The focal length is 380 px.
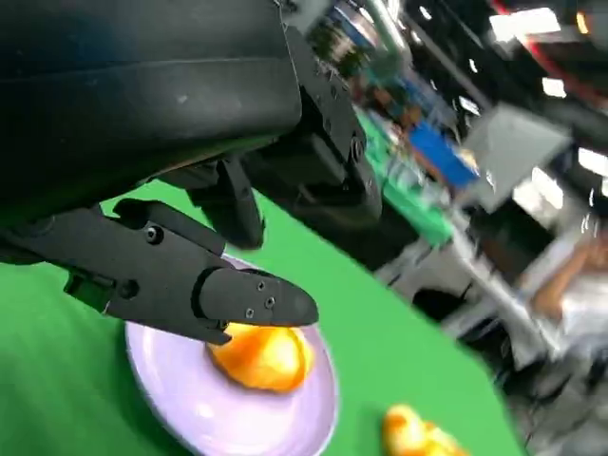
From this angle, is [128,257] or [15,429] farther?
[15,429]

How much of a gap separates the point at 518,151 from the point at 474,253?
38.1 cm

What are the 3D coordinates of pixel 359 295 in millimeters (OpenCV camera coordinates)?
(78, 103, 582)

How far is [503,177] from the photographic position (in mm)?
1229

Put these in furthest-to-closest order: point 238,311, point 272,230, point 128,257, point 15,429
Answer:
1. point 272,230
2. point 15,429
3. point 238,311
4. point 128,257

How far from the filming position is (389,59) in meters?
1.480

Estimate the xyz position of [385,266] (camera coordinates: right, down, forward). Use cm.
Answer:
(23.0, 11.2, 113.2)

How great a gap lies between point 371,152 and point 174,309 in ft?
3.459

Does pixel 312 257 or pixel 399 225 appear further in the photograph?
pixel 399 225

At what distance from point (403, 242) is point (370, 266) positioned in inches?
4.81

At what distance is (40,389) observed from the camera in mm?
206

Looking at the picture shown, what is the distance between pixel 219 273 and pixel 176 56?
0.221 feet

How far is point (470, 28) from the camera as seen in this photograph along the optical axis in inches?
177.05

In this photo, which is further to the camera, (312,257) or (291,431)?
(312,257)

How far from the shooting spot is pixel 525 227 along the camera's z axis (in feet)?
4.071

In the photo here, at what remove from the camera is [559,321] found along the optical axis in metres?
1.458

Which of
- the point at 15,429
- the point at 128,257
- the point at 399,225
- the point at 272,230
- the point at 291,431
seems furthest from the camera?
the point at 399,225

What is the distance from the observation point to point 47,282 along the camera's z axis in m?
0.253

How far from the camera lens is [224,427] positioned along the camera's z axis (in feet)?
0.850

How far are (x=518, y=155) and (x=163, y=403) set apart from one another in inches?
52.54

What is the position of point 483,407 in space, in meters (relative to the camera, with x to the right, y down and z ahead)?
(0.273, 0.280, 0.581)

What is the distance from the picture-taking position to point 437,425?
45.4cm

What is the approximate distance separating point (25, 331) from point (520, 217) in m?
1.354
